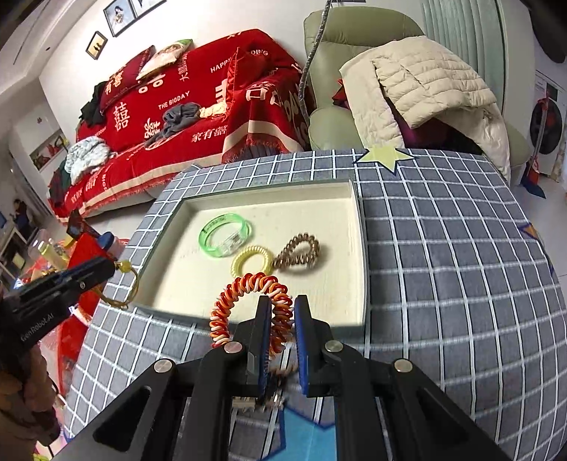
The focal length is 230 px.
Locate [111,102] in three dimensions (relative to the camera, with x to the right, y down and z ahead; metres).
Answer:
(-1.549, -1.205, 1.390)

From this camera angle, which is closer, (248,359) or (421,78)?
(248,359)

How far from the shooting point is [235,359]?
68mm

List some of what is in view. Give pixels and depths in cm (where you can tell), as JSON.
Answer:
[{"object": "tray", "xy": [356, 252]}, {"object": "grey checked cloth", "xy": [455, 252], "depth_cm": 22.9}]

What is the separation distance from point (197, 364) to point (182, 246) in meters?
0.310

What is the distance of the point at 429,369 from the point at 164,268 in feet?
1.218

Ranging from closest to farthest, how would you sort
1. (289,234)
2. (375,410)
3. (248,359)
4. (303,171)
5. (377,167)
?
(375,410) < (248,359) < (289,234) < (377,167) < (303,171)

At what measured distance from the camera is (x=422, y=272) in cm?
22.6

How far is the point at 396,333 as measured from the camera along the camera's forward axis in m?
0.189

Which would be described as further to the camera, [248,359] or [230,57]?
[230,57]

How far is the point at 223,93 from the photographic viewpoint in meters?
1.309

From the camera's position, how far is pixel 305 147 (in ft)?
3.157

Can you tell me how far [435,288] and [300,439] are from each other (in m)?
0.209

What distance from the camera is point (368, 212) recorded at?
0.309m

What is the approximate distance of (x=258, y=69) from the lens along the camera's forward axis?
1018mm

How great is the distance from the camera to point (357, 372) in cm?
5.8

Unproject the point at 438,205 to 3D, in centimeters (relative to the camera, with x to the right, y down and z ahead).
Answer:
(23.4, -4.2, 28.8)

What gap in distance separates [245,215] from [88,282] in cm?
25.5
